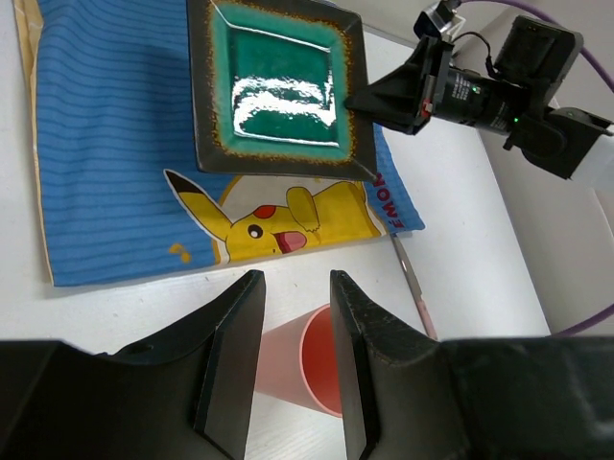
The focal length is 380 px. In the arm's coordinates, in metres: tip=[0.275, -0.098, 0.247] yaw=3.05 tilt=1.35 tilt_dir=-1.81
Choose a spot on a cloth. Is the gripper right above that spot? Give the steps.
Cloth: pixel (130, 210)
Spot straight below the gripper: (157, 342)
Gap right in the picture ~ -0.043 m
Gap up in the picture ~ 0.117 m
Picture right, in the arm's axes = (cos(yaw), sin(yaw)) = (cos(3.05), sin(3.05)) = (-0.996, 0.091)
Picture up, in the arm's axes = (-sin(yaw), cos(yaw)) = (-0.091, -0.996)
Move = gap right * picture right + gap up * picture up = -0.043 * (-0.996, 0.091) + 0.117 * (-0.091, -0.996) = (0.032, -0.120) m
New position = tip + move = (0.275, -0.098) + (0.032, -0.120) = (0.307, -0.218) m
Length of the move = sqrt(0.032**2 + (-0.120)**2) = 0.124 m
Lined up (within 0.02 m)? 0.124 >= 0.02, so no
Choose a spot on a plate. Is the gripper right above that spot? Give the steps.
Plate: pixel (275, 64)
Spot straight below the gripper: (157, 342)
Gap right in the picture ~ 0.053 m
Gap up in the picture ~ 0.272 m
Picture right, in the arm's axes = (cos(yaw), sin(yaw)) = (cos(3.05), sin(3.05)) = (-0.996, 0.091)
Picture up, in the arm's axes = (-sin(yaw), cos(yaw)) = (-0.091, -0.996)
Move = gap right * picture right + gap up * picture up = 0.053 * (-0.996, 0.091) + 0.272 * (-0.091, -0.996) = (-0.078, -0.266) m
New position = tip + move = (0.275, -0.098) + (-0.078, -0.266) = (0.197, -0.364) m
Length of the move = sqrt((-0.078)**2 + (-0.266)**2) = 0.277 m
Lined up (within 0.02 m)? 0.277 >= 0.02, so no
